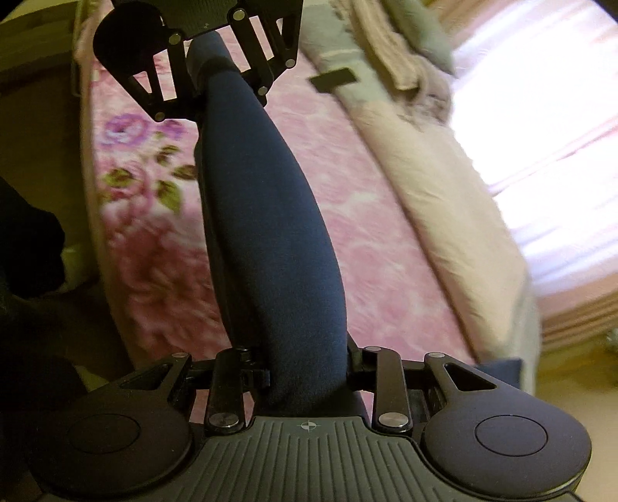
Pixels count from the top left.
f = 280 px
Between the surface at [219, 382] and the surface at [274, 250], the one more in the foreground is the surface at [219, 382].
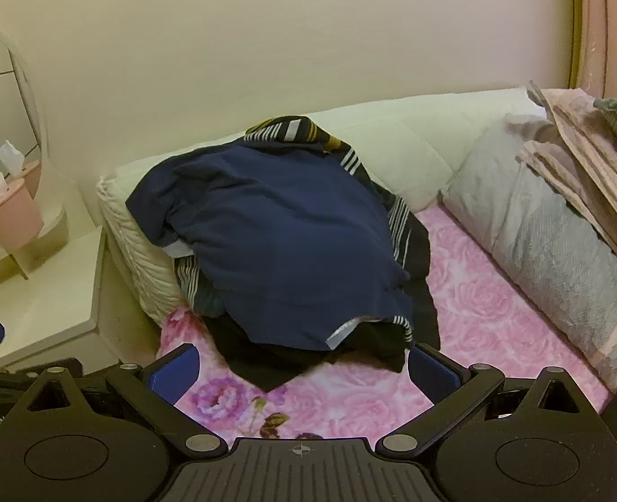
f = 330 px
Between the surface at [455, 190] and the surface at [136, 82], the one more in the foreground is the surface at [136, 82].
